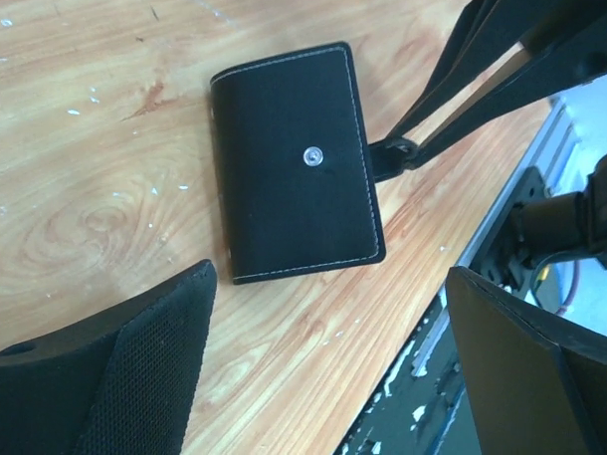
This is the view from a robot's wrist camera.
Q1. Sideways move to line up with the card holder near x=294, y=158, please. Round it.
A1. Estimate: 2 centimeters left.

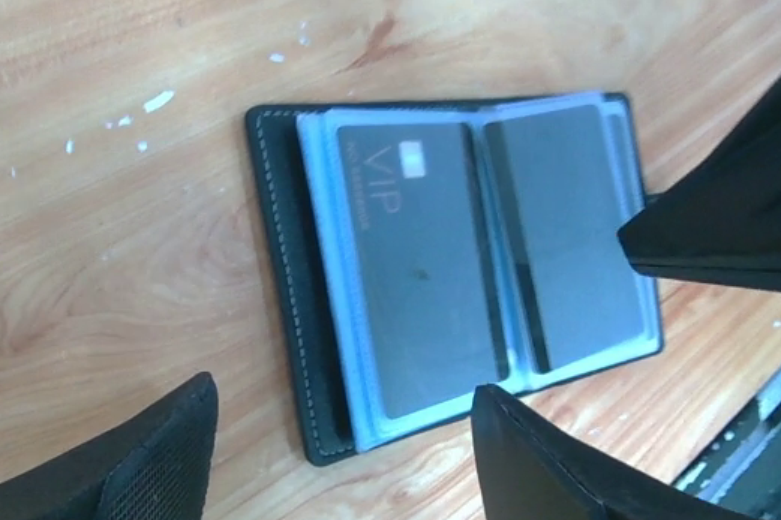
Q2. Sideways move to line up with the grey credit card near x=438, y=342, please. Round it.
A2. Estimate: 3 centimeters right.

